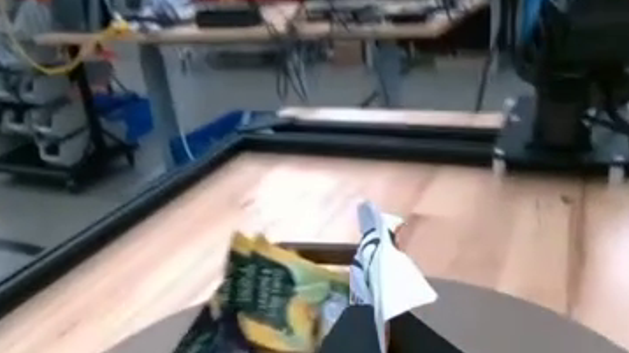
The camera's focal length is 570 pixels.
Operator: Depth of point (269, 132) from the viewer? Round it.
Robot: 0.7 m
Operator: Looking at this photo, what's the depth of point (0, 204)? Round it.
Robot: 2.9 m
Operator: Is point (311, 273) nearer the camera than point (222, 155), or is it the reverse?
Robot: point (311, 273)
Operator: Looking at this photo, is point (72, 41) or point (306, 34) farther from where the picture was taken?
Robot: point (72, 41)
Operator: What's the as-the-crow-flies distance from point (311, 273) to point (72, 41)? Round it.
Robot: 2.4 m
Operator: what depth is point (239, 20) at
Round it.
Robot: 2.2 m
